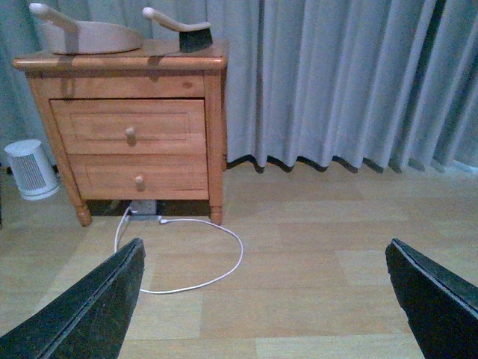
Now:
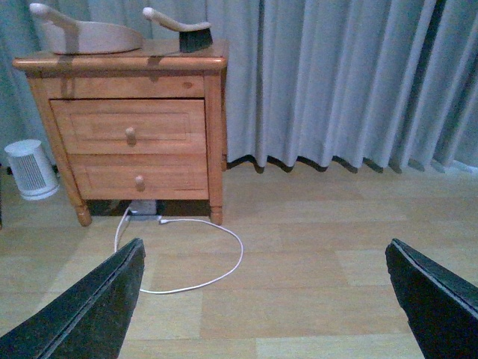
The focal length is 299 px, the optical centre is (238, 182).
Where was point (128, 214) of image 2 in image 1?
[128, 214]
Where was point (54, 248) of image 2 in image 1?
[54, 248]
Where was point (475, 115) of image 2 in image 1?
[475, 115]
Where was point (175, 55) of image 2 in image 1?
[175, 55]
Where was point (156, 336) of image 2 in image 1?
[156, 336]
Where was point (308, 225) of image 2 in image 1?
[308, 225]
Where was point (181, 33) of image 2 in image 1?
[181, 33]
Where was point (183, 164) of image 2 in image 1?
[183, 164]
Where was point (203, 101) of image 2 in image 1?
[203, 101]
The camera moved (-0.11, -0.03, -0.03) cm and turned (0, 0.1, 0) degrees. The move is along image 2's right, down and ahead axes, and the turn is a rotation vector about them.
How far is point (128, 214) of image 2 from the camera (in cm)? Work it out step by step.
In image 1: (128, 214)
Lens distortion: small
With the camera's turn undone = (128, 214) rotated by (0, -0.1, 0) degrees = (127, 214)
Parallax in x = 127 - 128 = -1 px, too small to triangulate
Depth: about 101.9 cm
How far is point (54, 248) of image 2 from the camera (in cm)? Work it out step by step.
In image 1: (54, 248)
Lens distortion: small
With the camera's turn undone = (54, 248) rotated by (0, -0.1, 0) degrees = (53, 248)
Parallax in x = 53 - 54 = -1 px, too small to triangulate
Depth: about 88.1 cm
